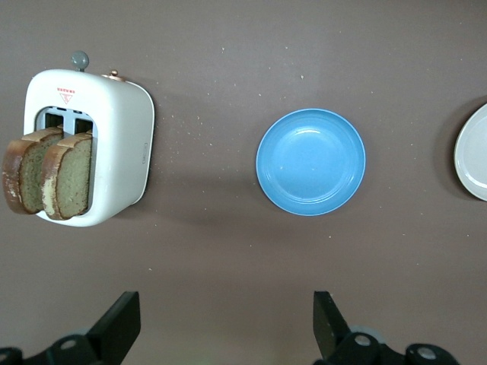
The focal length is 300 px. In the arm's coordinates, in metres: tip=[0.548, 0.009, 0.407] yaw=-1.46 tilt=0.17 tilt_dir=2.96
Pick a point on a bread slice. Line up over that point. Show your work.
Bread slice: at (24, 155)
Going straight down, the gripper lands at: (251, 164)
Error right in the picture ≈ -0.259 m
Error up in the picture ≈ 0.056 m
Picture right, in the arm's axes = (cos(yaw), sin(yaw)) = (cos(-1.46), sin(-1.46)) = (0.111, -0.994)
Picture up, in the arm's axes = (-sin(yaw), cos(yaw)) = (0.994, 0.111)
Move = error right × picture right + error up × picture up = -0.259 × (0.111, -0.994) + 0.056 × (0.994, 0.111) = (0.027, 0.264) m
Target = tip + move = (0.548, 0.009) + (0.027, 0.264) = (0.575, 0.273) m
Distance to move = √(0.027² + 0.264²) = 0.265 m
Lined up before the move (within 0.02 m)? 0.265 ≥ 0.02, so no
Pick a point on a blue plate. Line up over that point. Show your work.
Blue plate: at (310, 163)
Going straight down, the gripper lands at: (251, 164)
Error right in the picture ≈ 0.112 m
Error up in the picture ≈ 0.002 m
Picture right, in the arm's axes = (cos(yaw), sin(yaw)) = (cos(-1.46), sin(-1.46)) = (0.111, -0.994)
Picture up, in the arm's axes = (-sin(yaw), cos(yaw)) = (0.994, 0.111)
Move = error right × picture right + error up × picture up = 0.112 × (0.111, -0.994) + 0.002 × (0.994, 0.111) = (0.014, -0.111) m
Target = tip + move = (0.548, 0.009) + (0.014, -0.111) = (0.562, -0.102) m
Distance to move = √(0.014² + (-0.111)²) = 0.112 m
Lined up before the move (within 0.02 m)? 0.112 ≥ 0.02, so no
